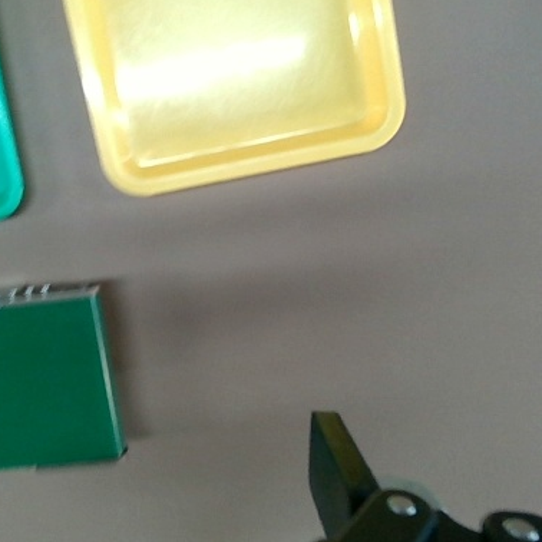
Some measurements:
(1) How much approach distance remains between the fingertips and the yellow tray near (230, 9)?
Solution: 349 millimeters.
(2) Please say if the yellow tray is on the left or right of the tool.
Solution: Right.
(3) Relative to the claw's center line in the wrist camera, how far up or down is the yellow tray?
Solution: 209 millimeters up.
